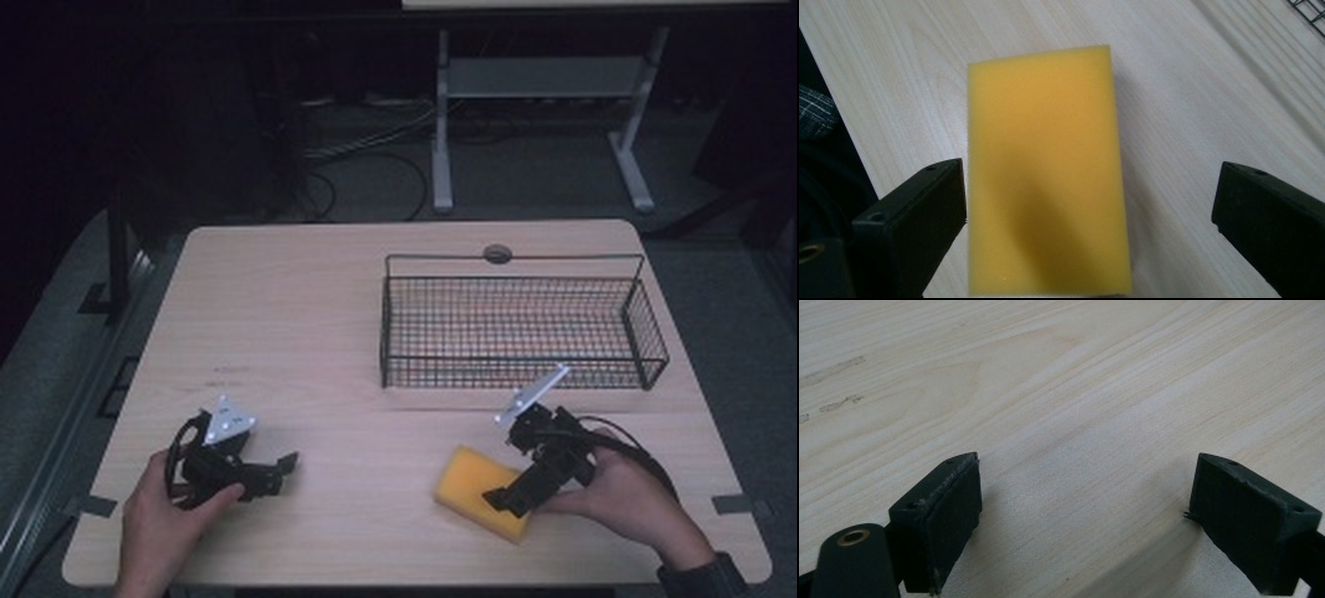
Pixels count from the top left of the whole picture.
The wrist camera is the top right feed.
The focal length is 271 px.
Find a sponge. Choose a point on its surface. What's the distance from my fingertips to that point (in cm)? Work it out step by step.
Where the fingertips would meet: pixel (1082, 164), depth ≈ 11.2 cm
Sponge: pixel (1047, 180), depth ≈ 11.5 cm
Forward = object depth - fingertip depth = 11.5 - 11.2 = 0.3 cm
Right of the fingertips ≈ -1.5 cm
Down from the fingertips ≈ 0.7 cm
Straight-line distance = √(forward² + right² + down²) = √(0.3² + (-1.5)² + 0.7²) = 1.7 cm
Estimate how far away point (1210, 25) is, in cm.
14.8
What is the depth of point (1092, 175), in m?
0.113
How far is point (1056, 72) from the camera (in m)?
0.122
